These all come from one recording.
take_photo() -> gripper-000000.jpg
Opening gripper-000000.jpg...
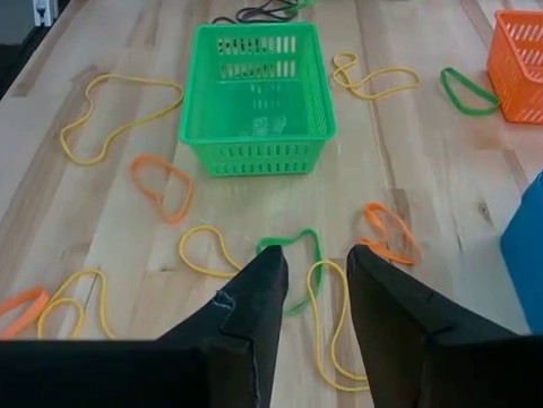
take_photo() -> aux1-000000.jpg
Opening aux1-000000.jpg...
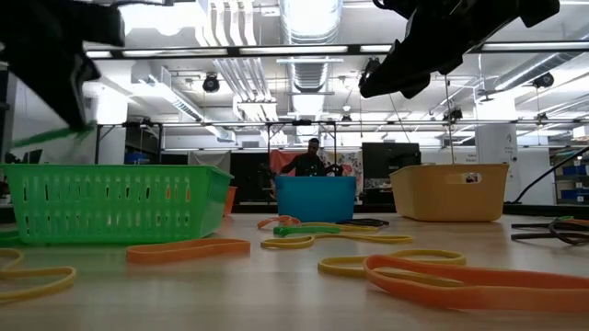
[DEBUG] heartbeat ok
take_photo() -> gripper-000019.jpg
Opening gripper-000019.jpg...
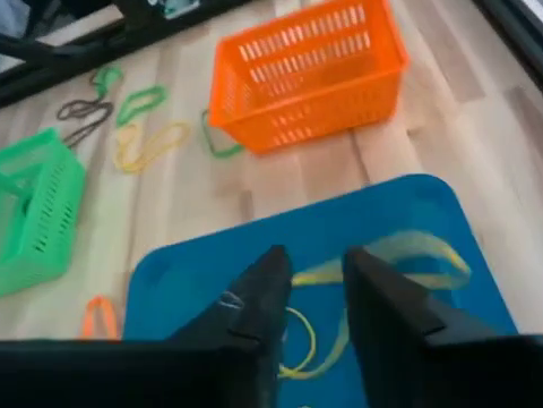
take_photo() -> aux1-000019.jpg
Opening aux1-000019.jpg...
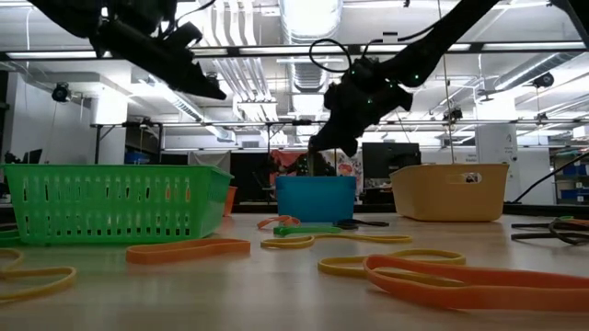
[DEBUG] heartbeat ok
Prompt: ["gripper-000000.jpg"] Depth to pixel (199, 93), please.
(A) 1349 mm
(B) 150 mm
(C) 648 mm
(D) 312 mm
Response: D

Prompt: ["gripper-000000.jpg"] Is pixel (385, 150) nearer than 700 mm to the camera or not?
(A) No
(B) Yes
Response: B

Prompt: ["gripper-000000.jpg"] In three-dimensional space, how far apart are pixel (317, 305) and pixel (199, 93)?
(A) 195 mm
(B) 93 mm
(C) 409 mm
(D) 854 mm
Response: A

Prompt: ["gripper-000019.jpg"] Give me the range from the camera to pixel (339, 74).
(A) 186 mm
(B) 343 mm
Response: B

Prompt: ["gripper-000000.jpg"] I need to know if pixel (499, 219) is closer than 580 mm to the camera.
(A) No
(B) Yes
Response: B

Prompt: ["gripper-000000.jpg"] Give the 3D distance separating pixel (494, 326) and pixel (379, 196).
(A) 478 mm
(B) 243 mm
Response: B

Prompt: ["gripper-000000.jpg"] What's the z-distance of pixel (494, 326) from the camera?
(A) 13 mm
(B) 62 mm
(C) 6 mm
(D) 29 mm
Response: B

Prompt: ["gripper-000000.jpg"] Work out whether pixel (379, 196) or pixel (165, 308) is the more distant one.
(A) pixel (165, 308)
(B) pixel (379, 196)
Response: B

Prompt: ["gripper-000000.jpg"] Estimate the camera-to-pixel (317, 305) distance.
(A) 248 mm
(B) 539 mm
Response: A

